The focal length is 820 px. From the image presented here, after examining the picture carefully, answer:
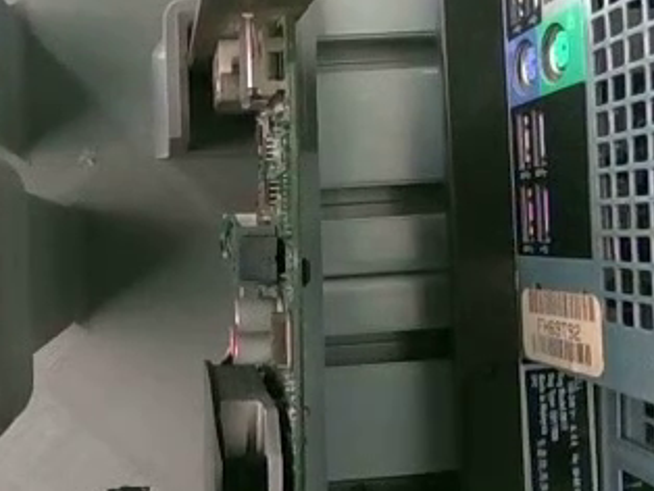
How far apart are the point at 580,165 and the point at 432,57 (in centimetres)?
6.2

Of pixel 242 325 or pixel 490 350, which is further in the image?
pixel 490 350

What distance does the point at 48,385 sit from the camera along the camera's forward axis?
20.5 centimetres

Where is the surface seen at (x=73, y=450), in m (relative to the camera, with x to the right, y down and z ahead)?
(-0.066, 0.054, 0.207)

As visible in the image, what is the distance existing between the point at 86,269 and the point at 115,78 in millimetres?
50

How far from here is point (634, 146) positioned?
6.38 inches

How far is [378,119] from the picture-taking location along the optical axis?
226 millimetres

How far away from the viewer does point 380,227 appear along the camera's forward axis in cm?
22.6

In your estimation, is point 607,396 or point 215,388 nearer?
point 215,388

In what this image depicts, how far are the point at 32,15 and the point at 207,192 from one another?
2.55 inches

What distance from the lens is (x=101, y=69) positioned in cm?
20.8

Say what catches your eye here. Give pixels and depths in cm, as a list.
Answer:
- grey parts holder [103,442]: 20.8 cm
- gpu [261,381]: 14.9 cm

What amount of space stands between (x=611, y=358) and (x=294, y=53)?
9.1 cm

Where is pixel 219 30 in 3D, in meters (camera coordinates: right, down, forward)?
(-0.019, -0.038, 0.143)

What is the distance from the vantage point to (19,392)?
78mm

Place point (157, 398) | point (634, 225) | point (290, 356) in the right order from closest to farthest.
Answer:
point (290, 356) < point (634, 225) < point (157, 398)

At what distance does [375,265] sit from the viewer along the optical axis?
0.226 m

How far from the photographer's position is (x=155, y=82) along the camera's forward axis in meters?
0.209
